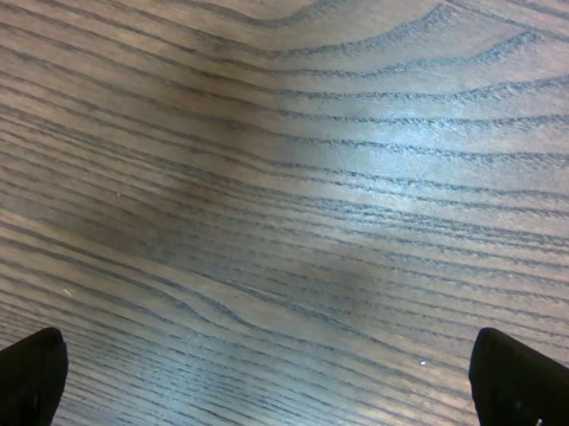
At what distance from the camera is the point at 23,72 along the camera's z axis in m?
0.141

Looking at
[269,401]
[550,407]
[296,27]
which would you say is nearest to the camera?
[550,407]

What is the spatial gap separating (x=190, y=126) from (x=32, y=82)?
6.4 cm

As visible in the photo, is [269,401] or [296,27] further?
[269,401]

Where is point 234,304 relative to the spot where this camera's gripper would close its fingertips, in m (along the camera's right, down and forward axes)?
(-0.014, 0.003, 0.059)

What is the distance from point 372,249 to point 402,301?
0.024 m

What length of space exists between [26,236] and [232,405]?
0.111 metres

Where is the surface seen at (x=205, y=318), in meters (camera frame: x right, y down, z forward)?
(-0.032, 0.043, 0.155)

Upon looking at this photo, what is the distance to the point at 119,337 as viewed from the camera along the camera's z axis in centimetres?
15.6

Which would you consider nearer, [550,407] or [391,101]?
[550,407]

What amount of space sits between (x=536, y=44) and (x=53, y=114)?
180 mm

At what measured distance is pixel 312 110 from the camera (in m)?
0.144

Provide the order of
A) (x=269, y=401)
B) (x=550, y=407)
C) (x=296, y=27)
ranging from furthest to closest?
1. (x=269, y=401)
2. (x=296, y=27)
3. (x=550, y=407)

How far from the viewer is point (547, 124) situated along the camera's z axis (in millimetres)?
145

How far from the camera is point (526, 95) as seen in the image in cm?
14.3

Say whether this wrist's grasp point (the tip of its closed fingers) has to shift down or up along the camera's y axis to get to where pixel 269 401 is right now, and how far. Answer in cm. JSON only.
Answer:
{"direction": "down", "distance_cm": 4.5}

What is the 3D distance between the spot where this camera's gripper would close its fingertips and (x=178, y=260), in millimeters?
69

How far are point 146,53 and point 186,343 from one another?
115 mm

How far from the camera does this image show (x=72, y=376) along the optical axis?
0.158m

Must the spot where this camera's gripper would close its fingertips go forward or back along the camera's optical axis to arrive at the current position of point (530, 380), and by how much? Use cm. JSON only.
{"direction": "back", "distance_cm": 2.0}

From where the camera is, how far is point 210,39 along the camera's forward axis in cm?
14.0

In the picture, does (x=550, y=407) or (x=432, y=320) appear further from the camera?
(x=432, y=320)

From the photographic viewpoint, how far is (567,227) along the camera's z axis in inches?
5.91

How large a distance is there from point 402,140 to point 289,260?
6.2 cm

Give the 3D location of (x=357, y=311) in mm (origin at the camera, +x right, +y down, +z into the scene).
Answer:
(29, 39, 155)

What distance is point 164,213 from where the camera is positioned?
0.149 m

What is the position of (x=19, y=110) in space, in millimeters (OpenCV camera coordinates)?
(-103, -40, 143)
